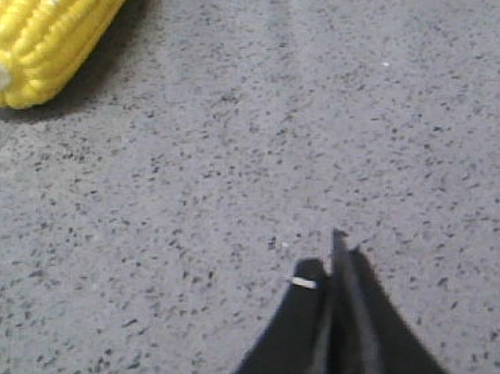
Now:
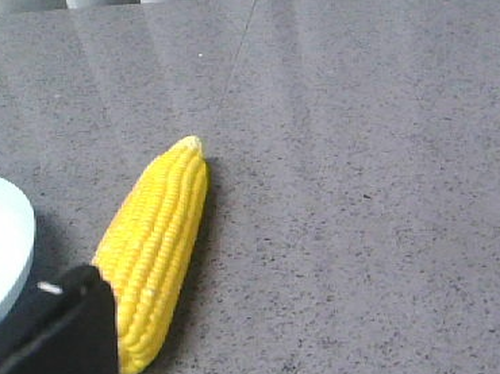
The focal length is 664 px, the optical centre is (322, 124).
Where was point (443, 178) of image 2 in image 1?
out of view
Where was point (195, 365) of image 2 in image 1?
[113, 102]
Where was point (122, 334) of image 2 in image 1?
[11, 38]
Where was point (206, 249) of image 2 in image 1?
[140, 16]
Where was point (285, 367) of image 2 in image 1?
[223, 99]
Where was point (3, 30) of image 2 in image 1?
out of view
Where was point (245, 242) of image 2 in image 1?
[187, 9]
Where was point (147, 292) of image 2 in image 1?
[49, 2]
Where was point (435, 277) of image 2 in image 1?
[412, 22]
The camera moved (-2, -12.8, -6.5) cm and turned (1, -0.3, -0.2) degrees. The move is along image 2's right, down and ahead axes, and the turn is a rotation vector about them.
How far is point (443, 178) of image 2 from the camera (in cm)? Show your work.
Same point in image 1: out of view, so can't triangulate
Estimated depth ~ 44.4 cm
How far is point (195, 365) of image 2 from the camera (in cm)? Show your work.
Same point in image 1: (113, 102)
Lens distortion: small
With the camera's turn undone = (113, 102) rotated by (-1, 0.3, 0.2) degrees = (117, 113)
Disparity in y = 113 - 365 = -252 px
Pixels from centre = 113 - 124 = -11 px
Depth = (focal length * move down - pixels from centre * move ahead) / disparity = (664 * (-12.8) - (-11) * (-6.5)) / (-252) = (-8499.2 - 71.5) / (-252) = -8570.7 / (-252) = 34.0 cm
